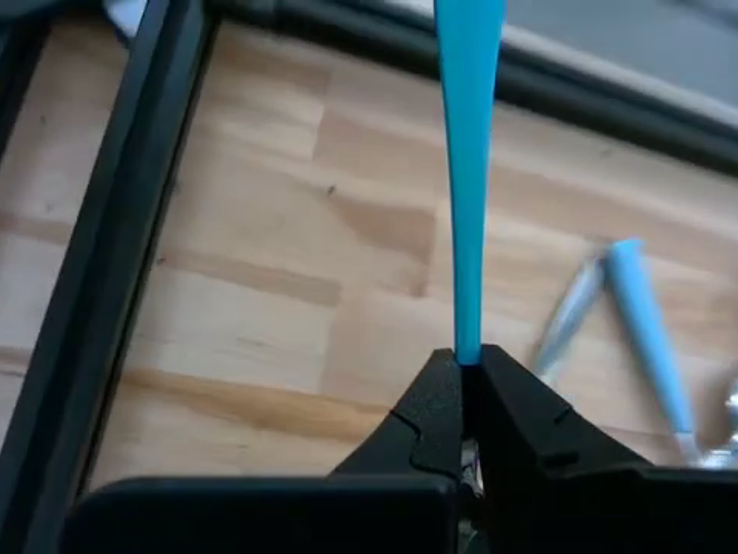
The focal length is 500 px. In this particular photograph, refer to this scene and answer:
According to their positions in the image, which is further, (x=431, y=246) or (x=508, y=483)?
(x=431, y=246)

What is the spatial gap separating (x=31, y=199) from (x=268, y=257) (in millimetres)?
82

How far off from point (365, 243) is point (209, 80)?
8.8cm

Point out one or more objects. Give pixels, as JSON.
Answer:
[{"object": "blue utensil handle", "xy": [466, 170]}]

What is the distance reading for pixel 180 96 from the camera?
0.181 metres

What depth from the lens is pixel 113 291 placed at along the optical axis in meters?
0.166

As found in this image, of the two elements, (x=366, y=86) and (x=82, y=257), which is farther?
(x=366, y=86)

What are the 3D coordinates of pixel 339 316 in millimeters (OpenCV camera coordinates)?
(-11, 15, 194)

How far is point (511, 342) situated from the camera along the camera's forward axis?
20.5 cm

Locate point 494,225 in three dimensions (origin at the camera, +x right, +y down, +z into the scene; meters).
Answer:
(0.055, -0.022, 0.213)

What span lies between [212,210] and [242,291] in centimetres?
3.3

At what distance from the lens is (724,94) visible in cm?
25.2

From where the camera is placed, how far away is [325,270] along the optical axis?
196 millimetres

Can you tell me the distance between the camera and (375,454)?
0.062m

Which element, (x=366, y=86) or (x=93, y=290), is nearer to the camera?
(x=93, y=290)

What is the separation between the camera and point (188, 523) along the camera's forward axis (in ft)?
0.120

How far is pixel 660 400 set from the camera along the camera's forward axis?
8.33 inches

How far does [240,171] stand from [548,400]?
0.156m
